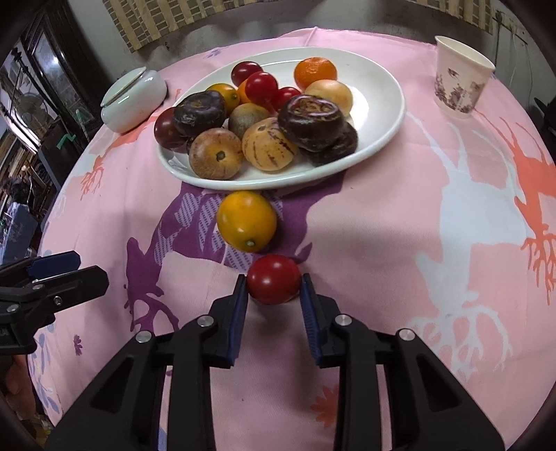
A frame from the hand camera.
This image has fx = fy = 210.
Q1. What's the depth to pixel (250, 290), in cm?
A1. About 11.5 centimeters from the camera.

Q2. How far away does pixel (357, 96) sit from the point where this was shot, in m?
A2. About 0.183 meters.

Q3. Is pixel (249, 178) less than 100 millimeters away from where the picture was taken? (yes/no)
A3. No

